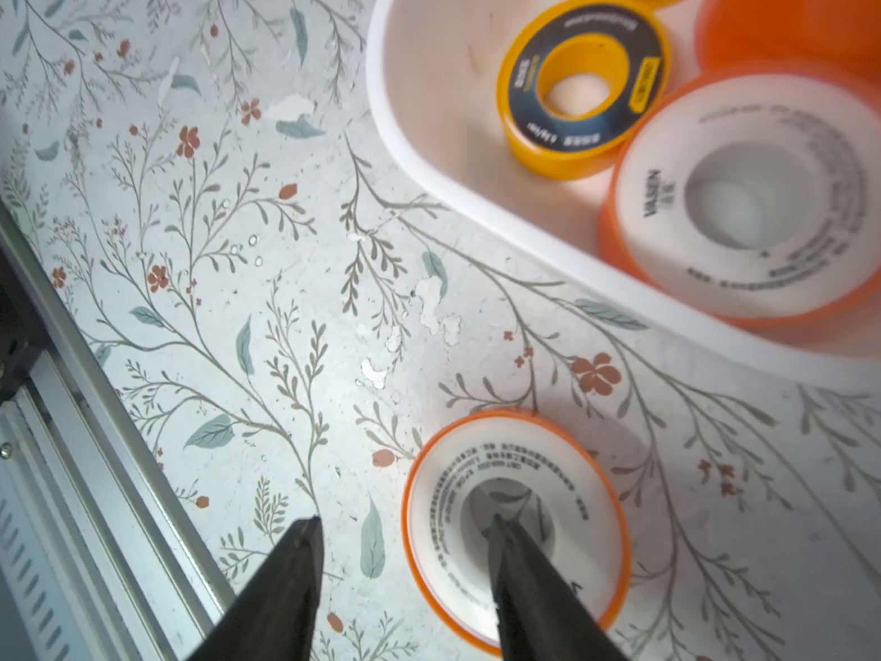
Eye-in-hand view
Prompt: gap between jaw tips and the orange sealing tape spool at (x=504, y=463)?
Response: 1.8 in

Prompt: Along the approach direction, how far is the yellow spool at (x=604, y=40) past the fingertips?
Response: 3.7 in

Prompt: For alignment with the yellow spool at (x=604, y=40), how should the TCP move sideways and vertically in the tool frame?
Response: Right: 2.7 in, up: 4.4 in

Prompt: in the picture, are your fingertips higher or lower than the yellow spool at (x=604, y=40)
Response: Lower

